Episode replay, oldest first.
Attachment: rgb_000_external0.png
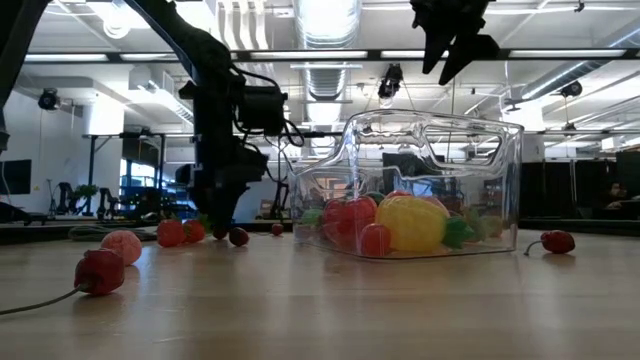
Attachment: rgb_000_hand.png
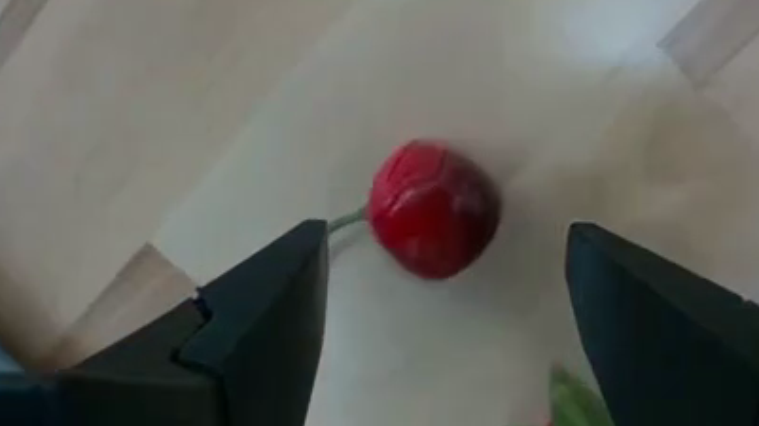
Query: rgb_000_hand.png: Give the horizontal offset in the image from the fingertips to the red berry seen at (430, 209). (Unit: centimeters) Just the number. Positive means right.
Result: -0.4
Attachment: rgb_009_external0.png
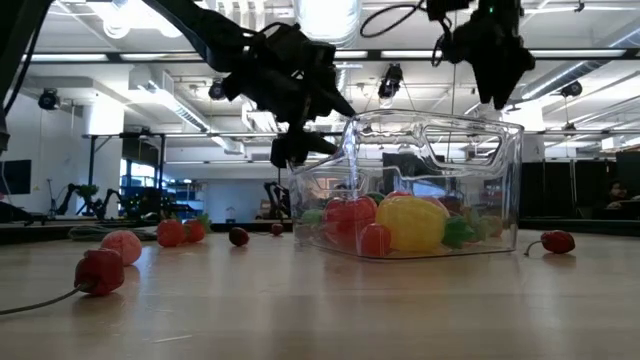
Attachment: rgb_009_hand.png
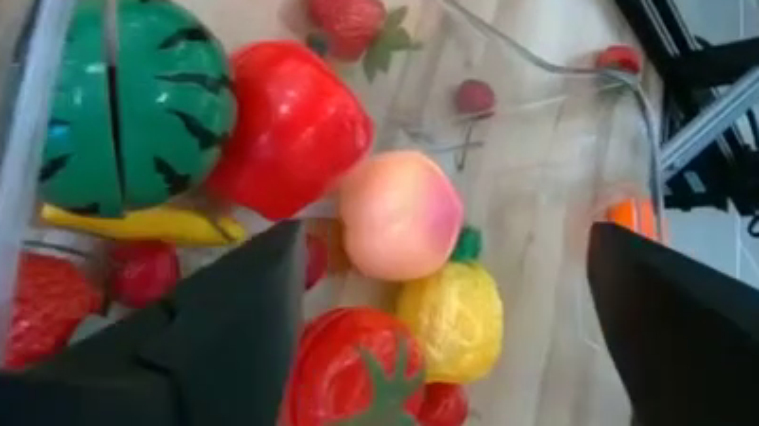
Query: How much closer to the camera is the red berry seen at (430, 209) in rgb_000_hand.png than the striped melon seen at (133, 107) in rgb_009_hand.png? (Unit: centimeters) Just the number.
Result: 4.4
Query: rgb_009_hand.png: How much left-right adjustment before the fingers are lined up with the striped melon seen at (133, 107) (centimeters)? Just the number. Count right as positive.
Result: -7.2
